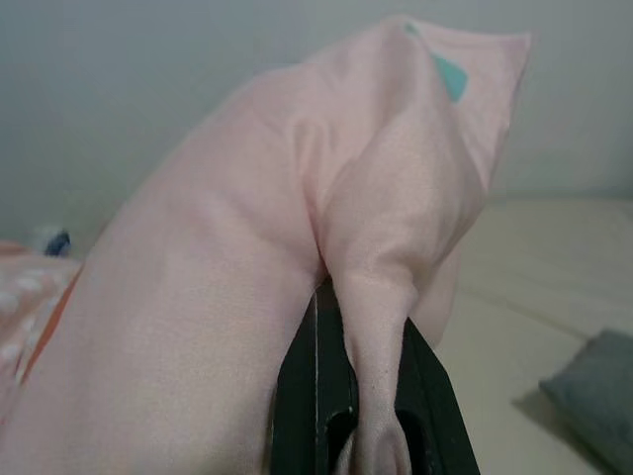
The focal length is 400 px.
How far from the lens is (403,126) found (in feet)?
0.365

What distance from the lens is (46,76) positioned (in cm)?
83.5

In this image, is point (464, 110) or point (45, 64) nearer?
point (464, 110)

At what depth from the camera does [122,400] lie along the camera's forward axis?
7.9 centimetres

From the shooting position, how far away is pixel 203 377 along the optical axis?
0.080m

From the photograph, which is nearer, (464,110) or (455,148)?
(455,148)

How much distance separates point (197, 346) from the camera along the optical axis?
0.084m

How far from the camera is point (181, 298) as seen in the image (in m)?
0.090

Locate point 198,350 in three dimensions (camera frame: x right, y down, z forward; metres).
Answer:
(-0.025, 0.024, 0.083)

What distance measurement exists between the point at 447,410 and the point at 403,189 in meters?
0.053

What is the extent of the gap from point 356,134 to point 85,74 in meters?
0.918

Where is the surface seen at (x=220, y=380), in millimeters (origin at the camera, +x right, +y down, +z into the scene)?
(-20, 29, 80)

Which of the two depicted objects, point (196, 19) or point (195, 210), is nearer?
point (195, 210)

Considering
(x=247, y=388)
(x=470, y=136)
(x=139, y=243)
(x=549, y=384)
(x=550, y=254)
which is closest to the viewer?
(x=247, y=388)

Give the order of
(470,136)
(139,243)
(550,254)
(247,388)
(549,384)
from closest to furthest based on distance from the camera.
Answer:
(247,388) < (139,243) < (470,136) < (549,384) < (550,254)

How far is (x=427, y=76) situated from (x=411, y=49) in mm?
18

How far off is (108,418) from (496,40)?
199mm

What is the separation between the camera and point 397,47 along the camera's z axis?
0.147 m

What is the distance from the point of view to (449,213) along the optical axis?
107 millimetres

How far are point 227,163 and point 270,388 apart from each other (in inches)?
2.62

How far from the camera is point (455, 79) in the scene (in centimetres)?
16.6

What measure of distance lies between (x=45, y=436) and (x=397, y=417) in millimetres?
72

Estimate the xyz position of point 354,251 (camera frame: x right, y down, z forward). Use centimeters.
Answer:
(0.8, 0.4, 9.1)
